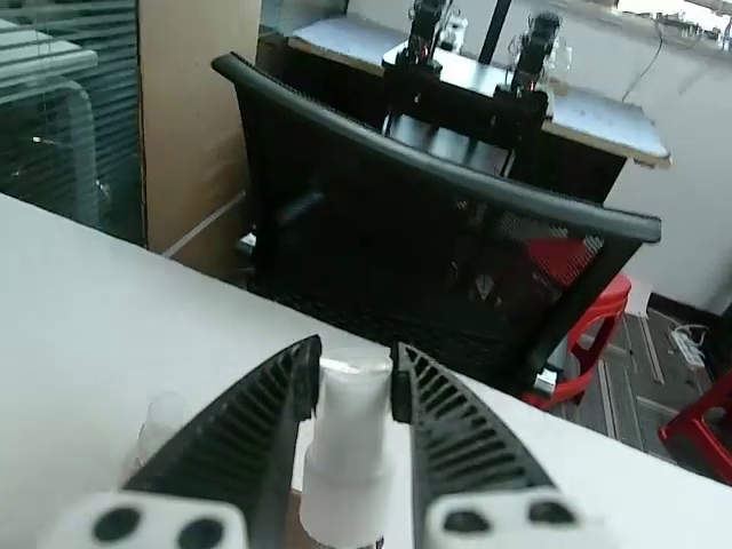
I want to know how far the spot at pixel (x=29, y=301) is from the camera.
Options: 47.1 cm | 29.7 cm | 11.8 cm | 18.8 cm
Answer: 47.1 cm
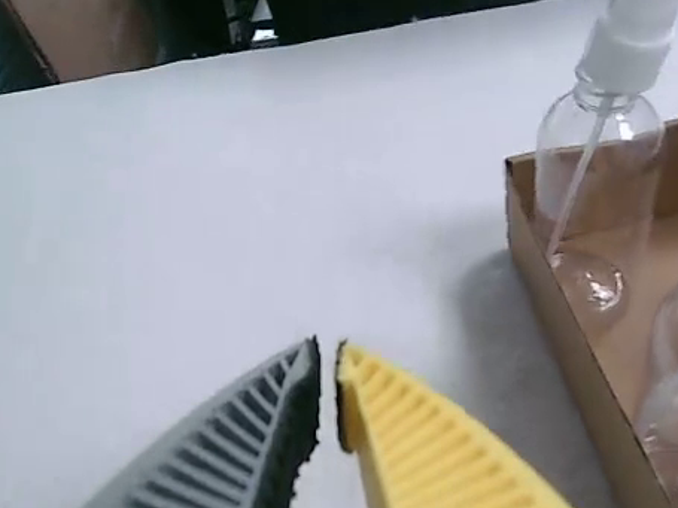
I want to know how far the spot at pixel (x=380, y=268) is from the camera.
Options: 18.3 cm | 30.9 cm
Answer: 30.9 cm
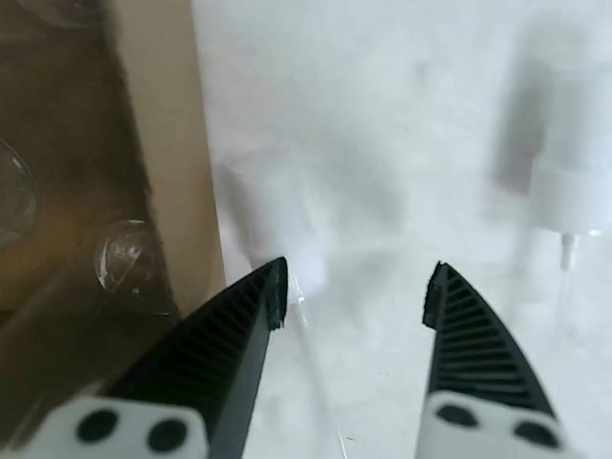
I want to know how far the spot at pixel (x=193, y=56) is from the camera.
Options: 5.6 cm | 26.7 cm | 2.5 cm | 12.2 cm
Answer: 12.2 cm
